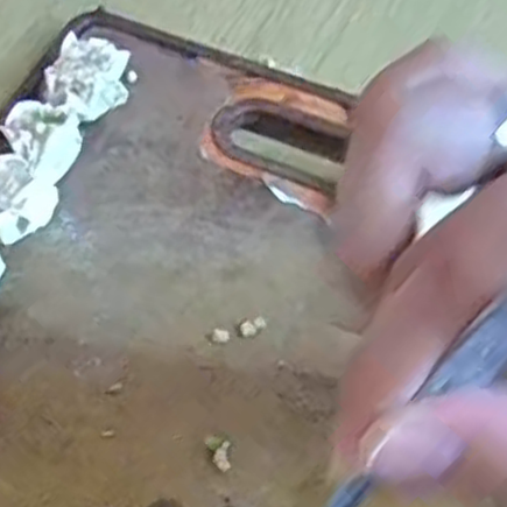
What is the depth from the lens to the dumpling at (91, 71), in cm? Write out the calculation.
Edge pixels: (86, 37), (86, 122)
Real span parallel to the image plane ≈ 4.0 cm
Apparent span = 122 − 37 = 85 px
Focal length ≈ 850 px
Depth = focal length × real span ÷ apparent span = 850 × 4.0 ÷ 85 = 40.0 cm
